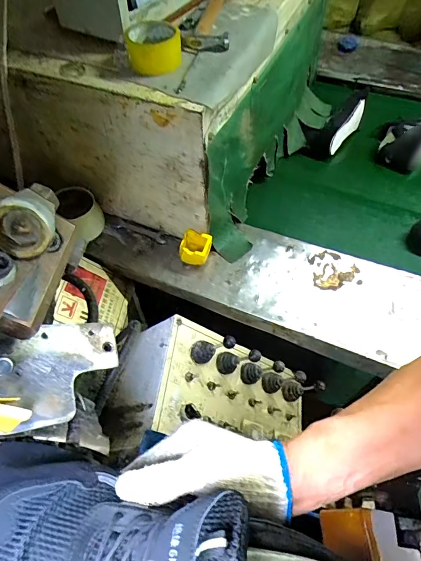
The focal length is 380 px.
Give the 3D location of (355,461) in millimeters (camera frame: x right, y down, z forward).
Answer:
(114, 142, 298)

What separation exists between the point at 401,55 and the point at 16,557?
1.62 meters

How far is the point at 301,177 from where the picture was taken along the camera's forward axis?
107.9 cm

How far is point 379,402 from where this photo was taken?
31.6 cm

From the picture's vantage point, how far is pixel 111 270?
2.967 ft

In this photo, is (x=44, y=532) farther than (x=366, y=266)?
No

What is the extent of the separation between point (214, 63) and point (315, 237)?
1.674 feet

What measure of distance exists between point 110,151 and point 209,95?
0.779 ft

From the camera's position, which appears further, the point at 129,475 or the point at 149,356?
the point at 149,356

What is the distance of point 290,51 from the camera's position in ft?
3.12

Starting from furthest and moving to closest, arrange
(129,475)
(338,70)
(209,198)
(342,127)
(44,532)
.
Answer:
1. (338,70)
2. (342,127)
3. (209,198)
4. (129,475)
5. (44,532)

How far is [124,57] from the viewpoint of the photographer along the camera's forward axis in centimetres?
68.5

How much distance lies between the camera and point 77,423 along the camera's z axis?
349 millimetres

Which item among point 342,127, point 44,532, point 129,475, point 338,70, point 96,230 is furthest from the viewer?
point 338,70

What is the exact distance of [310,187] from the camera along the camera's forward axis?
1.07m

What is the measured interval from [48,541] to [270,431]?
0.51 metres

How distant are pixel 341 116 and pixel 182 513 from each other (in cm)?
114.2

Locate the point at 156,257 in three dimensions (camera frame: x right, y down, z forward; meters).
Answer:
(-0.124, -0.054, 0.879)

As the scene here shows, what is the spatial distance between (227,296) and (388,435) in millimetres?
536

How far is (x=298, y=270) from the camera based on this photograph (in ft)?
2.80

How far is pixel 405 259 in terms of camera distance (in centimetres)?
95.0

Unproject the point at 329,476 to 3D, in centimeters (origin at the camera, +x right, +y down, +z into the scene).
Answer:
(9.3, 15.3, 29.7)

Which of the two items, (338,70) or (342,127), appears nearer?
(342,127)
